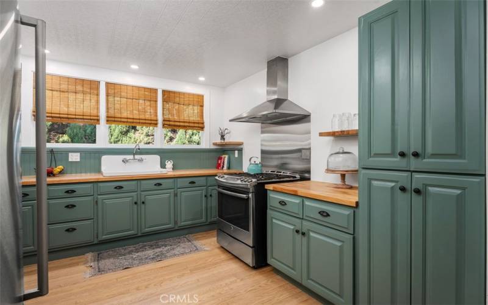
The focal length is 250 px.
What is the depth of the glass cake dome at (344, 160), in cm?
236.3
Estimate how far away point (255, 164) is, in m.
3.377
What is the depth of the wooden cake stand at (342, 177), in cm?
236.1
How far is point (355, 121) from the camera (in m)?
2.461
